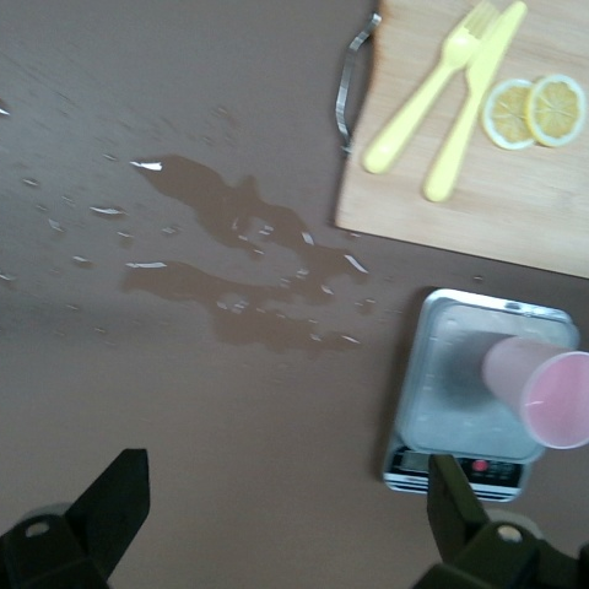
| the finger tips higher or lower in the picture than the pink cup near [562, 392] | lower |
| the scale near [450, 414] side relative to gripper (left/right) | right |
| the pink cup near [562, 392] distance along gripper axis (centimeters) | 18.8 |
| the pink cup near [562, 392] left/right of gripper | right |
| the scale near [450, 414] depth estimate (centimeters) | 43.4 |
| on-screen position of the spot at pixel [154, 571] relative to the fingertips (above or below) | below |
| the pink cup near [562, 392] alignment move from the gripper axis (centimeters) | right 19.2, down 2.3 |
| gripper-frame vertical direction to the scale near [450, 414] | down |
